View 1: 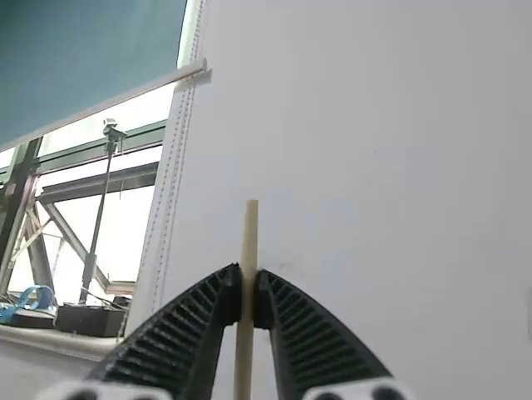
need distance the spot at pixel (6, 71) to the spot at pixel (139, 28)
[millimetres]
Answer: 729 mm
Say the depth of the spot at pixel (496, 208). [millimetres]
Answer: 404 mm
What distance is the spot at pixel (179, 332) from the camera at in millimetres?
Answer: 92 mm
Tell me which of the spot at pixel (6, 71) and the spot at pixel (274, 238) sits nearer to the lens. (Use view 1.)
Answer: The spot at pixel (274, 238)
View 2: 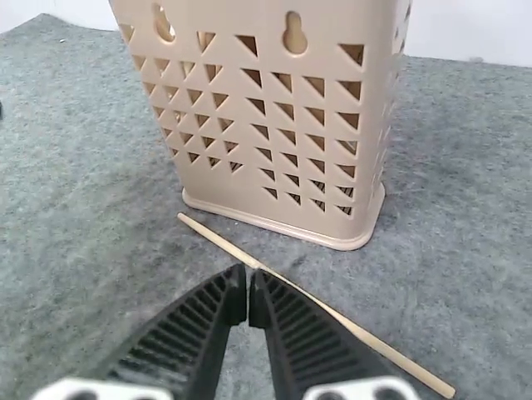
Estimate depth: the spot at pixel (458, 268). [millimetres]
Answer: 214 mm
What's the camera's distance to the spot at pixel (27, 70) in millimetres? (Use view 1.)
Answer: 1218 mm
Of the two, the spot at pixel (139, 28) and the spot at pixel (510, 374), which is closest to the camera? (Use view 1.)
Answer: The spot at pixel (510, 374)
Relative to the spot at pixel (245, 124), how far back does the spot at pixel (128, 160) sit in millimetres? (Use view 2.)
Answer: 102 mm
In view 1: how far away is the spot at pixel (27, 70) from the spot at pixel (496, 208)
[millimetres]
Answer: 1388 mm
